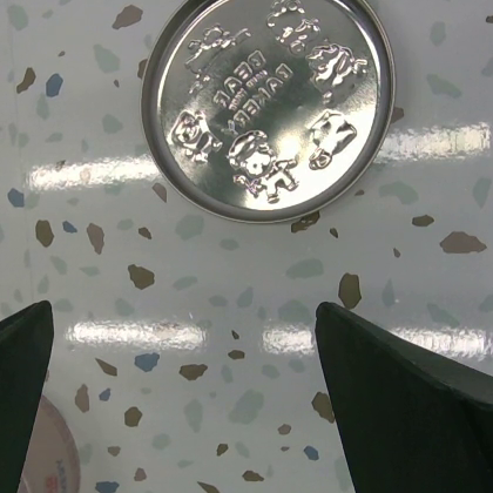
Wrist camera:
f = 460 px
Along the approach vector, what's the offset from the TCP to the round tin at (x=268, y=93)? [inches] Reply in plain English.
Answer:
Approximately 6.1 inches.
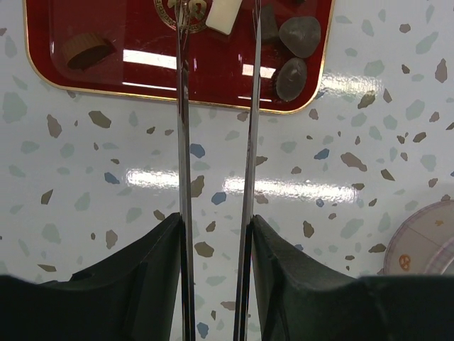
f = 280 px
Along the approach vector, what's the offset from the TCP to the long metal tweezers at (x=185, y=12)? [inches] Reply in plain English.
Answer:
Approximately 6.8 inches.
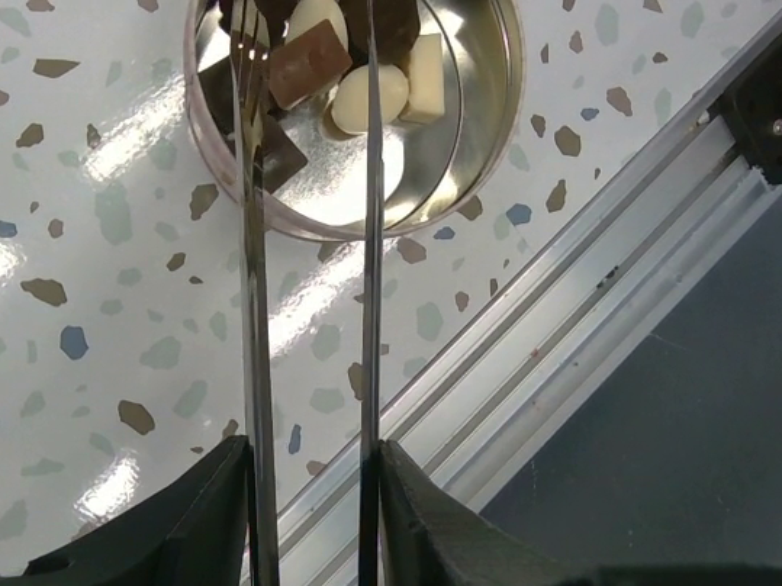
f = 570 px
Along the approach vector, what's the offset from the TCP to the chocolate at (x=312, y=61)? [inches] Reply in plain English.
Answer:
Approximately 6.5 inches.
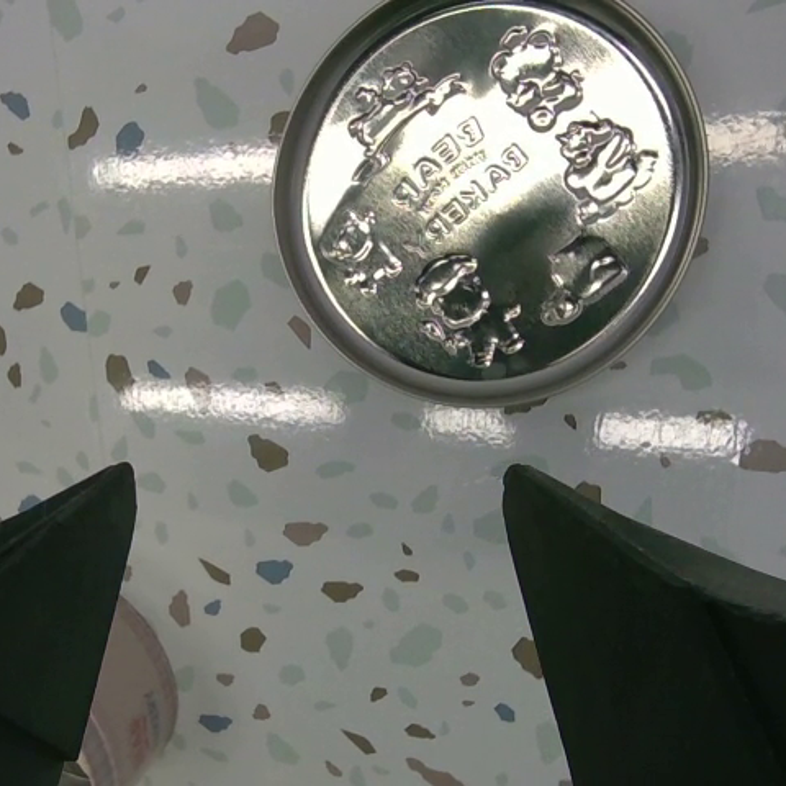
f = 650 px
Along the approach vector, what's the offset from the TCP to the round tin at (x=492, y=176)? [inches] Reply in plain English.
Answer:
Approximately 4.5 inches.
